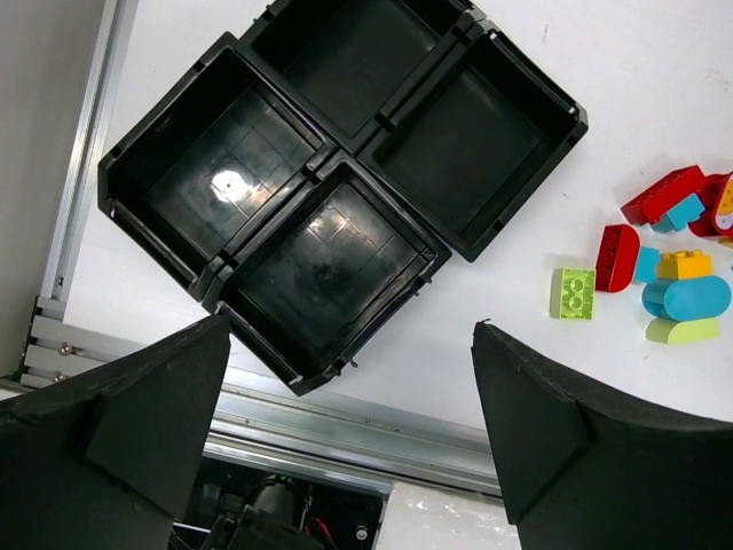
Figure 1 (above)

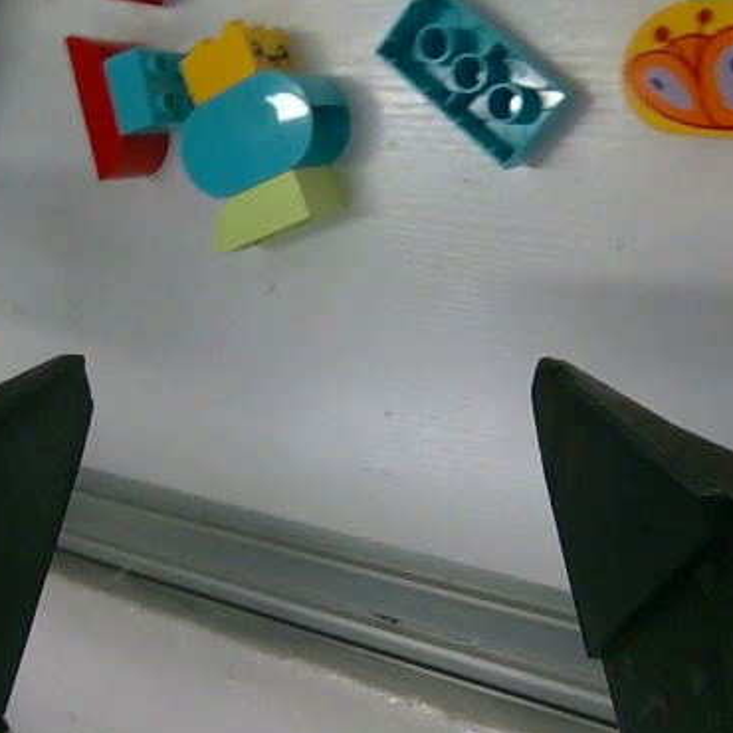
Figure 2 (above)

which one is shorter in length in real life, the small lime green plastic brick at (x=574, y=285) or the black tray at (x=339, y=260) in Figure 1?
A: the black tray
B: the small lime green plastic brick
B: the small lime green plastic brick
